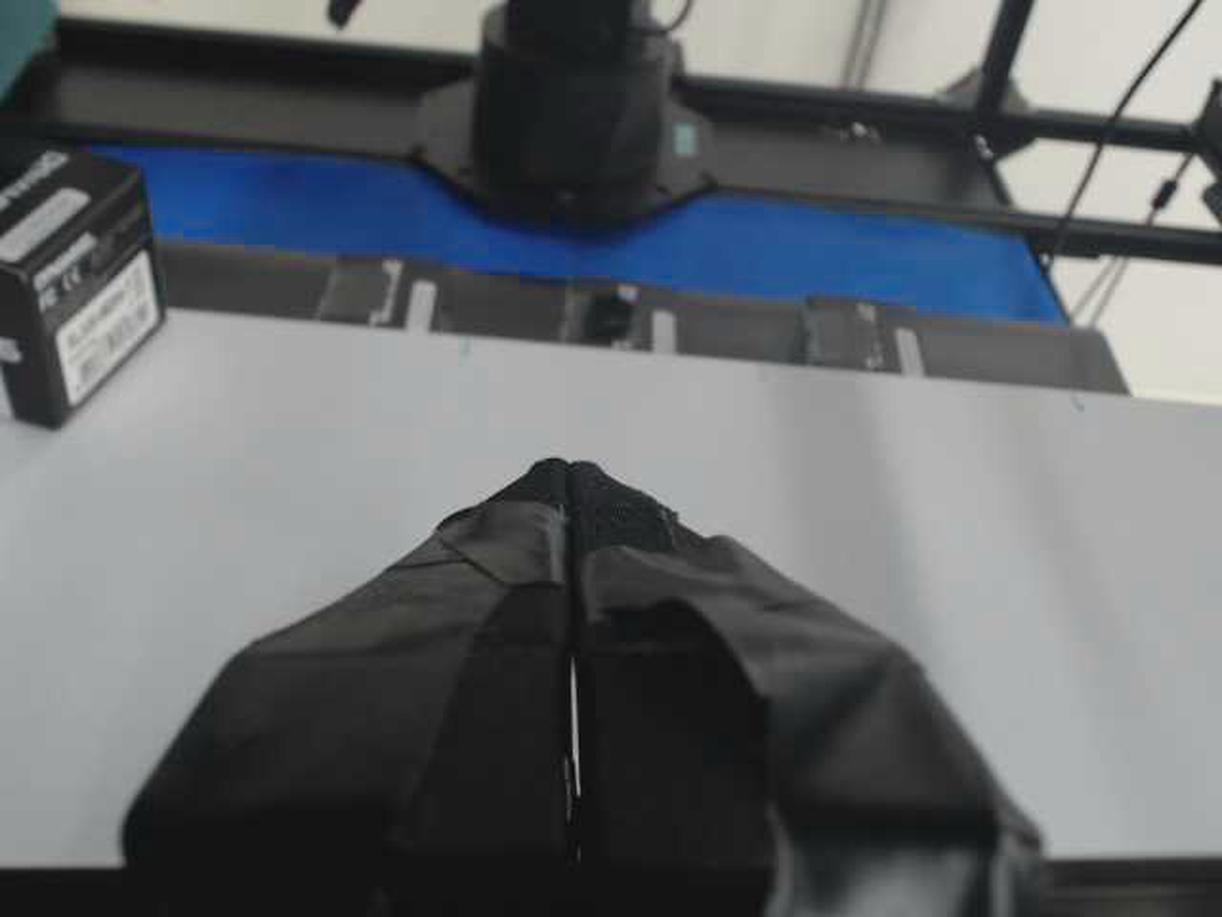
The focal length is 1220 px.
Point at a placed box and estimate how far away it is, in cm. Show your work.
Location: (79, 283)
Edges: (83, 151), (83, 404)
Span in the image = 404 − 151 = 253 px
Actual span ≈ 7.3 cm
Distance = focal length × actual span / span in the image = 1220 × 7.3 / 253 = 35.2 cm
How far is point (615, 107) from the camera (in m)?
0.725
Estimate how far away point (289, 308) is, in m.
0.563
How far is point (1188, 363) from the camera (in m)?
1.891
